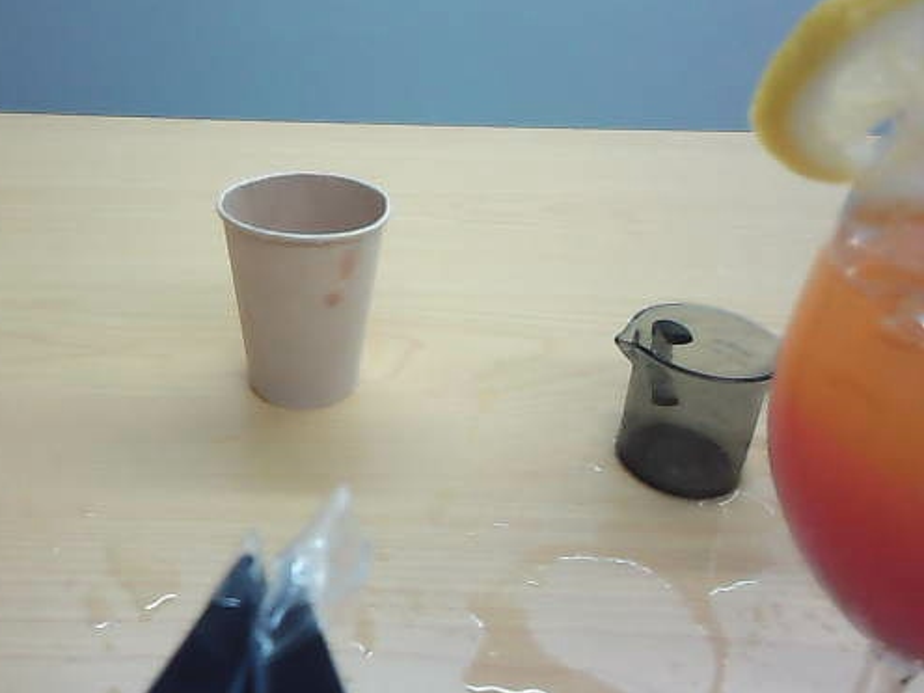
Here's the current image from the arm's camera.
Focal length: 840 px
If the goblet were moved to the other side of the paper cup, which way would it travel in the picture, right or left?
left
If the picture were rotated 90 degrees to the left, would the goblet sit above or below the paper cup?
above
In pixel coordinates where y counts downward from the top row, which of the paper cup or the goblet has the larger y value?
the goblet
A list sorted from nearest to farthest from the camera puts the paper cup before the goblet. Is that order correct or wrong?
wrong
